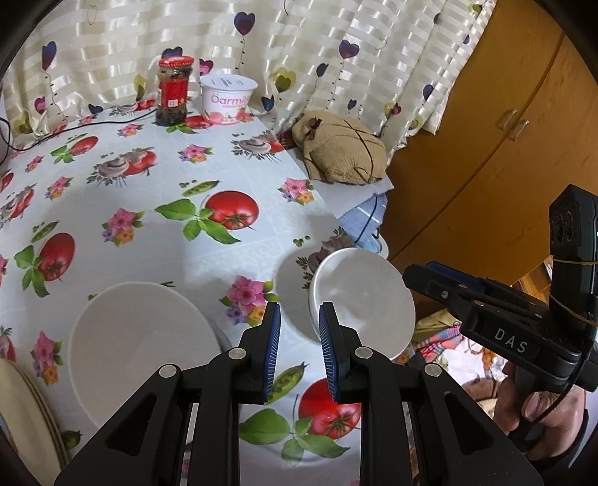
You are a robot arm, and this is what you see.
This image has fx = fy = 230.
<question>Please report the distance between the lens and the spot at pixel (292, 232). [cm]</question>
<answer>28.6</answer>
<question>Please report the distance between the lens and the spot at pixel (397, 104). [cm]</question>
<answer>64.1</answer>
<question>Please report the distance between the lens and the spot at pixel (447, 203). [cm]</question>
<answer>73.3</answer>
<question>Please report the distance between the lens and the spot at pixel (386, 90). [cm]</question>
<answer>61.4</answer>
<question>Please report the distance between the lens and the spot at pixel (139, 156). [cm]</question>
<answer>27.7</answer>
